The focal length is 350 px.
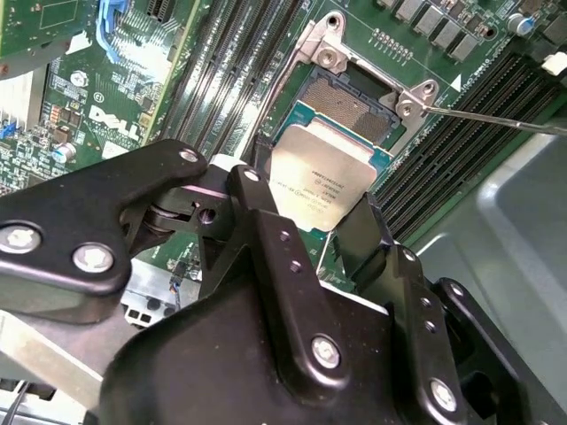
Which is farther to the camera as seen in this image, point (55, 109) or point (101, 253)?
point (55, 109)

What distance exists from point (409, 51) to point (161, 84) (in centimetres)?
11.9

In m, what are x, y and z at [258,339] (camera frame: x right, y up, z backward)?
(-0.005, -0.024, -0.066)

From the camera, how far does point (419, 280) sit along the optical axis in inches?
4.41

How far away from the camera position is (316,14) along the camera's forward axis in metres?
0.151

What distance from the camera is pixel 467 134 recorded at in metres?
0.179

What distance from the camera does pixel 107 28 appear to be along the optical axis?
0.144m

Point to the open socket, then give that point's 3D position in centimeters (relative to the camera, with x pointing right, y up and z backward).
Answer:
(347, 102), at (3.2, 5.3, -17.1)

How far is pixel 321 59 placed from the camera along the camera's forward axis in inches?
6.12

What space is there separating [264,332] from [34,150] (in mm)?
194

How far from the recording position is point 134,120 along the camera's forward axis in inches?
7.20

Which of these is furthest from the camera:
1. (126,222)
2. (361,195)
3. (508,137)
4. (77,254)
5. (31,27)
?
(508,137)

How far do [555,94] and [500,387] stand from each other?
14.4cm

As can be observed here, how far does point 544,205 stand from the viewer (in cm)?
16.6

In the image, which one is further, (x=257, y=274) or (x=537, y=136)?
(x=537, y=136)

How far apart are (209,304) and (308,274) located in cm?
2.3

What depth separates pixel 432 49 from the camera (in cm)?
15.8

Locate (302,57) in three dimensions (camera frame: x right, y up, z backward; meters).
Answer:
(0.009, 0.070, -0.160)
